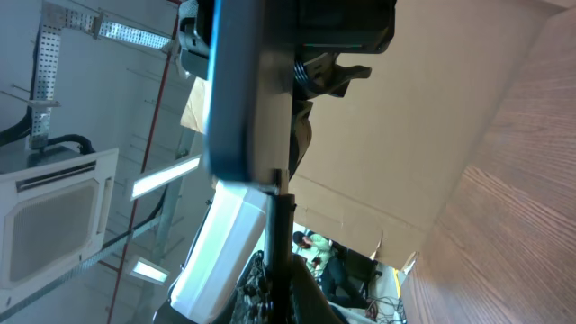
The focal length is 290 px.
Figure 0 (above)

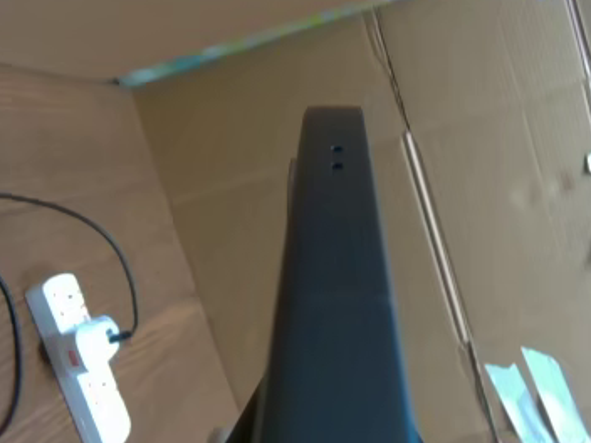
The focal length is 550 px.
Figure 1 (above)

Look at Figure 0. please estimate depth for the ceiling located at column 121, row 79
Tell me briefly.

The camera is 8.5 ft from the ceiling located at column 121, row 79.

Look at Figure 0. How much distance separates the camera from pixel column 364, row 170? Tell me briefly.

It's about 3.0 ft away.

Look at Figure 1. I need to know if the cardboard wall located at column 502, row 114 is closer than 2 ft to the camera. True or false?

false

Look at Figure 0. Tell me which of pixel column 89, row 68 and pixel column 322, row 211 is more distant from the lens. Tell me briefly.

Pixel column 89, row 68 is further.

